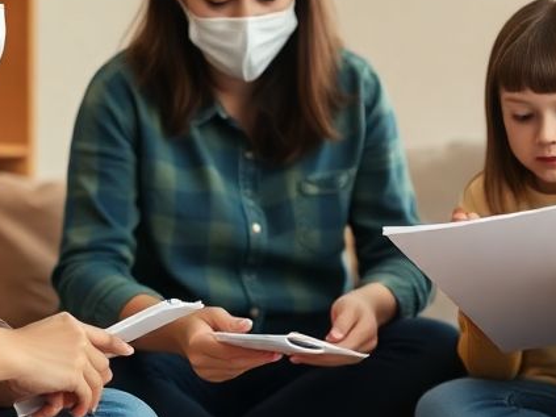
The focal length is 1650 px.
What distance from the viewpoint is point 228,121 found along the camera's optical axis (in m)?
2.39

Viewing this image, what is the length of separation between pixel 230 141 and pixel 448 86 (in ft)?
6.02

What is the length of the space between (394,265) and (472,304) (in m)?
0.42

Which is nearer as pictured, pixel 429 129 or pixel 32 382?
pixel 32 382

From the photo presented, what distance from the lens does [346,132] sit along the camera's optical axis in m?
2.41

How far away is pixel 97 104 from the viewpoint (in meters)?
2.37

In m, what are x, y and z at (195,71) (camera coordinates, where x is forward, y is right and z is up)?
(2.38, -0.12, 0.20)

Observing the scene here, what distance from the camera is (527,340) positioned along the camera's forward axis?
203 cm

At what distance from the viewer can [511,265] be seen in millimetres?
1834

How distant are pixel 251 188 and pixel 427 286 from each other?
293mm

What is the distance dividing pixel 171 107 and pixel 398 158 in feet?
1.16

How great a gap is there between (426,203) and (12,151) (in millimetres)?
1315

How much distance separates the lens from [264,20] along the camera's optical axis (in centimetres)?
226

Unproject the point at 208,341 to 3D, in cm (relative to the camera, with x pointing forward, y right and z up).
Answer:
(196, -8, -16)

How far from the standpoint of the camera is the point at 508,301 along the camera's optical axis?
6.35 feet

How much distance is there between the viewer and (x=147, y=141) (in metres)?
2.36

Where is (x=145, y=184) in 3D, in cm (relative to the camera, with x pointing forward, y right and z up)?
(237, -19, 3)

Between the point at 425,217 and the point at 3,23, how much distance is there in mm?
1489

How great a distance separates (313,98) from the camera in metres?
2.35
